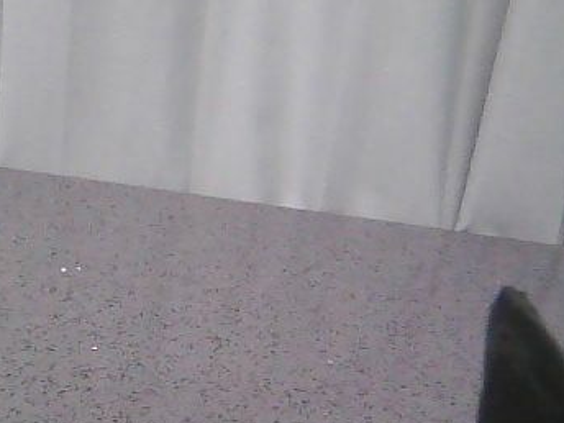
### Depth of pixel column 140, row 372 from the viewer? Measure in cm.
about 48.9 cm

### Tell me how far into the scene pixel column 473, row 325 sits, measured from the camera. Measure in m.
about 0.618 m

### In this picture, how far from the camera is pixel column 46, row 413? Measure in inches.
about 17.4 in

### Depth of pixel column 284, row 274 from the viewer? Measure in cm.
about 64.3 cm

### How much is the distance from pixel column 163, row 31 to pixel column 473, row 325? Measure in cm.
about 36.6 cm

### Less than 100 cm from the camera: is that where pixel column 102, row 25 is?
yes

